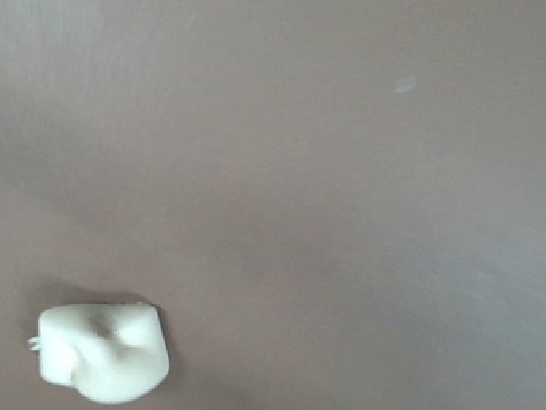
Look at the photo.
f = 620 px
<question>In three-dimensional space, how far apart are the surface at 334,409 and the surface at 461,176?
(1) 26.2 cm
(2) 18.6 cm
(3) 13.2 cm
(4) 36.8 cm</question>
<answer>3</answer>
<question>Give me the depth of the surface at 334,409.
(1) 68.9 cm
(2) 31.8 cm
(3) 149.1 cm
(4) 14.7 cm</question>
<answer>2</answer>
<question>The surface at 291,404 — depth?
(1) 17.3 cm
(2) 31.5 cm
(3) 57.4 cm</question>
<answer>2</answer>
